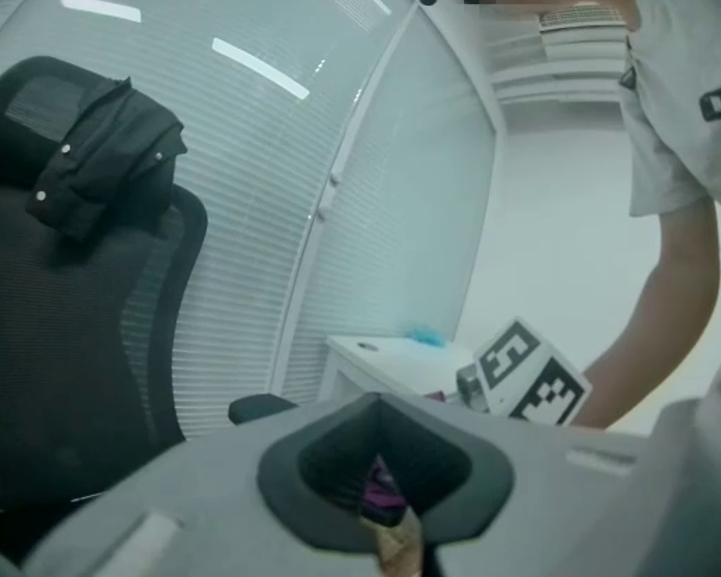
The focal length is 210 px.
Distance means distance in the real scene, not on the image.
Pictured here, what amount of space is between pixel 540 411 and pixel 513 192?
178.6 centimetres

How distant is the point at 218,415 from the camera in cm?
47.5

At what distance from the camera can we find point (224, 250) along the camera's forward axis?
17.31 inches

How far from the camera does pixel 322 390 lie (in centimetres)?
61.4

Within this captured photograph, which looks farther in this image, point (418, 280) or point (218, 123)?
point (418, 280)

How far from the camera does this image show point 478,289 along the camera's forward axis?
1304mm

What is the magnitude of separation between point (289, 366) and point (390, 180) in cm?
71.3

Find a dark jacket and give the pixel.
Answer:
(102,152)

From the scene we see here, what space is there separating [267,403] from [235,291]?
0.31 metres

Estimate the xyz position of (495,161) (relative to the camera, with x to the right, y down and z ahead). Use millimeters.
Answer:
(1008, -968, 1277)

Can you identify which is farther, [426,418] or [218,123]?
[218,123]

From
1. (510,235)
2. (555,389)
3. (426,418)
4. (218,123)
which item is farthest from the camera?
(510,235)

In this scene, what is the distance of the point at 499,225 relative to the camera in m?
1.32

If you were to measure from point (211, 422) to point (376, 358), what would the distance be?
19.91 inches

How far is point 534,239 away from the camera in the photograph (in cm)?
114.8

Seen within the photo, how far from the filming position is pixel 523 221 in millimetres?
1217

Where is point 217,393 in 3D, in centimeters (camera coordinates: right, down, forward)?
(-38.4, 27.8, 46.9)

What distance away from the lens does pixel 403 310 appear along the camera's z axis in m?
0.89
